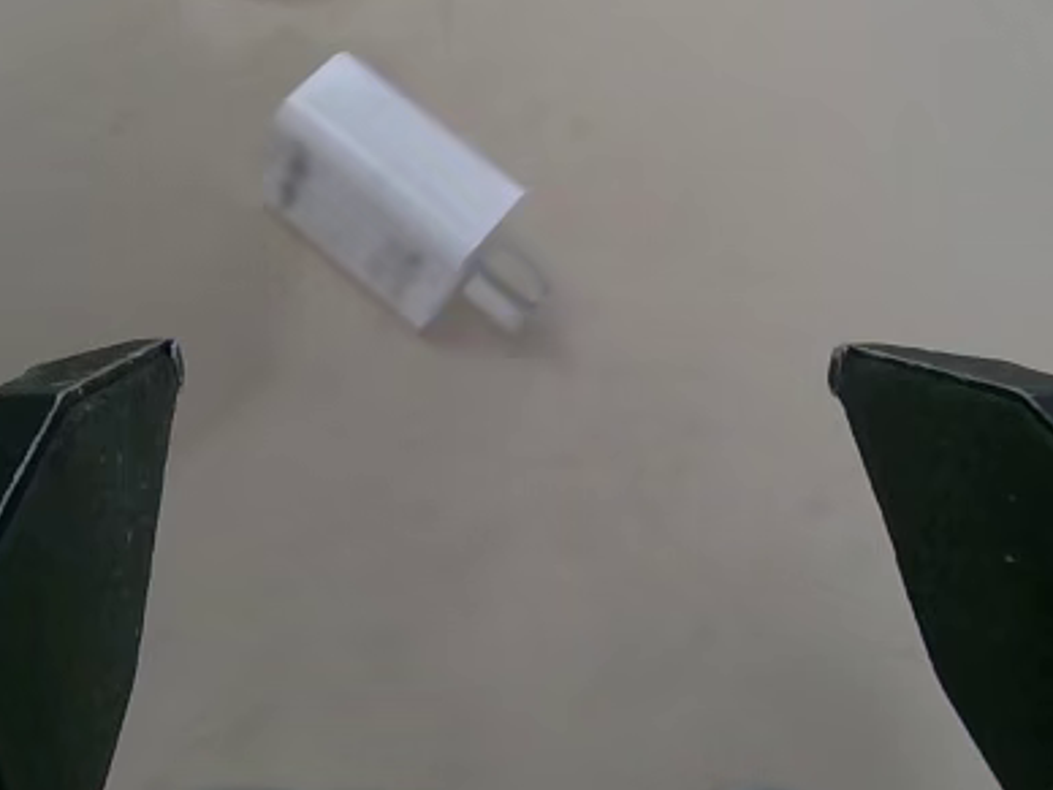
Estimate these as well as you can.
**will need to grip the white charger at (x=373, y=177), how wide is it
Report lengths in mm.**
About 36 millimetres.

**depth of the white charger at (x=373, y=177)
Report lengths in mm.**
About 204 millimetres.

